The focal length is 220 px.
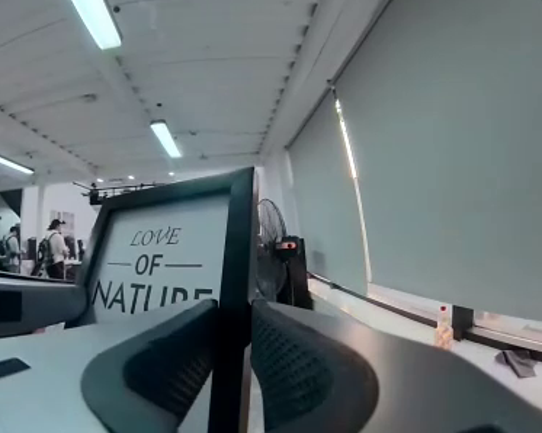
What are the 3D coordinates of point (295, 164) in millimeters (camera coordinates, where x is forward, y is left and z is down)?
(4084, -479, -959)

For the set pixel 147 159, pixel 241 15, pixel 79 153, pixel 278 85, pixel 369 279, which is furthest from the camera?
pixel 147 159

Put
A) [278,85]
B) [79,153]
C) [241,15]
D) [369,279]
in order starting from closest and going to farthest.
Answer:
[241,15]
[369,279]
[278,85]
[79,153]

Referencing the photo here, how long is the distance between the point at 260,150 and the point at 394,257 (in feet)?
13.63

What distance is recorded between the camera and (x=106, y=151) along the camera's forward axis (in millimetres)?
3898

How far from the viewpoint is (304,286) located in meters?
3.13

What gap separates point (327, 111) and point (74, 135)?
14.703ft

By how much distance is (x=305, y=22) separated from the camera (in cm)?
184.7

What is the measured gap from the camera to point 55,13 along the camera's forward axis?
2.915ft

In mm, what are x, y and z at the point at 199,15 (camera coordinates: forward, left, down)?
(1515, 611, -1922)

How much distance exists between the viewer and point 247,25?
1.77 m

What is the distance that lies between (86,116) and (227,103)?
7.871 ft

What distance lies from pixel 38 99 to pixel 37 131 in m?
1.15

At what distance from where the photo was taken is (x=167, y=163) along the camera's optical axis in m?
4.94

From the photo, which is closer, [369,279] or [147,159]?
[369,279]

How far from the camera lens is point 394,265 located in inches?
74.53

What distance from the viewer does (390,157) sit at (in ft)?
5.91

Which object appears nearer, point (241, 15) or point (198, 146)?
point (241, 15)

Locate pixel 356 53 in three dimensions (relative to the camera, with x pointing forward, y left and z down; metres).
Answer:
(1.853, -0.936, -1.610)

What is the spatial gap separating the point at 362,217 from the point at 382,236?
1.135ft

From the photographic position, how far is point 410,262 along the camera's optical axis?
1702mm

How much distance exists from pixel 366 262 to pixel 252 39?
2.72 m

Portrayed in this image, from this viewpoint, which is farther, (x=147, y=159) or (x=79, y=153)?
(x=147, y=159)
